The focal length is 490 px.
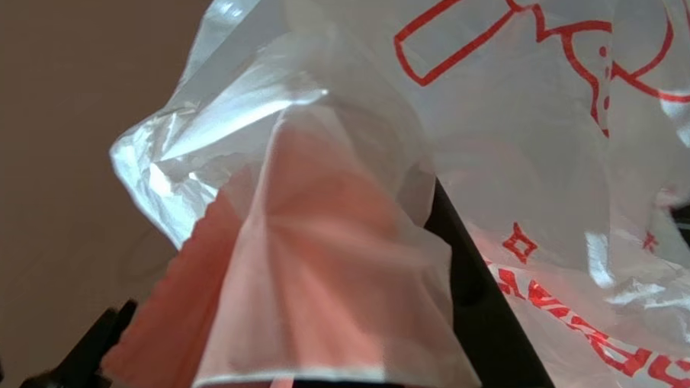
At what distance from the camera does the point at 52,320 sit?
2.118 ft

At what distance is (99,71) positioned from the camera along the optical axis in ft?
2.200

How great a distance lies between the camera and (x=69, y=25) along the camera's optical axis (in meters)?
0.648

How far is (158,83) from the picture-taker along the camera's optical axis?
722 millimetres

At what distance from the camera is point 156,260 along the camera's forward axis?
0.721 meters

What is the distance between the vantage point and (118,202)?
2.261 feet

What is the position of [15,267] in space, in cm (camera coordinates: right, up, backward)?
(-41.1, -9.1, -61.6)

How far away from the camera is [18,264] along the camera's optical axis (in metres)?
0.619

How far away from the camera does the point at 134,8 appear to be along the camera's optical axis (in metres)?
0.699

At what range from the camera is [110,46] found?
0.679m
